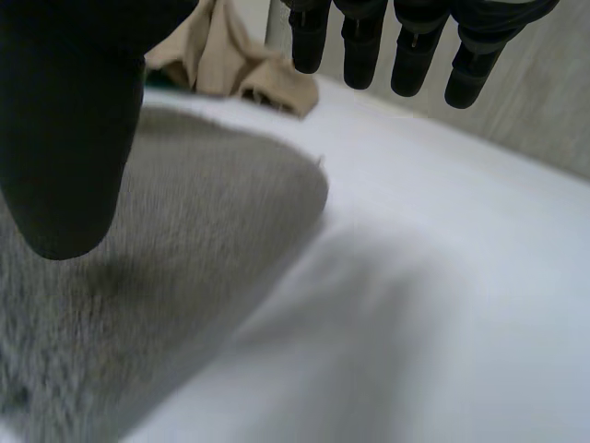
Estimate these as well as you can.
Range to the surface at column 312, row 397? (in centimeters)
Depth: 16.0 cm.
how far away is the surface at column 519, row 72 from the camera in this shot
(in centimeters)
55.1 cm or so.
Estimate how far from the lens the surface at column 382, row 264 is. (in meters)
Approximately 0.248 m.
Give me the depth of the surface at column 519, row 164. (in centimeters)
53.1 cm or so.
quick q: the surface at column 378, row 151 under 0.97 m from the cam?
Yes.
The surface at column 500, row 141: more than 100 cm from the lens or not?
No.
